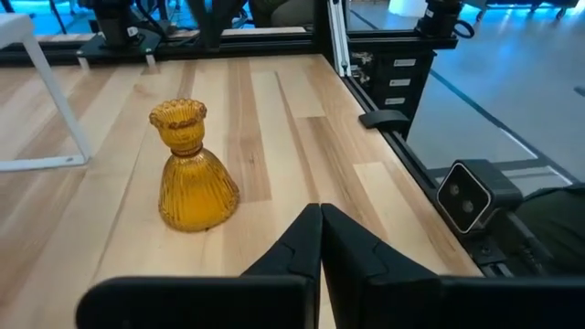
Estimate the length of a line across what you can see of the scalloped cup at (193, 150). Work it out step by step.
Actual span: about 11.2 cm
Endpoints: (188, 99), (202, 230)
Span in pixels = sqrt((202 - 188)^2 + (230 - 99)^2) = 132 px
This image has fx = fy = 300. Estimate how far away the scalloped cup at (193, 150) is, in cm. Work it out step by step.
Distance from the camera = focal length * actual span / span in pixels = 300 * 11.2 / 132 = 25.5 cm
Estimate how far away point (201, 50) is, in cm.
58.2
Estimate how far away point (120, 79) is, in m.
0.51
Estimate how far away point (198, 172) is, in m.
0.24
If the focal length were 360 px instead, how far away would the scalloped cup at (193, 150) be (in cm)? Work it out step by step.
Distance from the camera = focal length * actual span / span in pixels = 360 * 11.2 / 132 = 30.5 cm
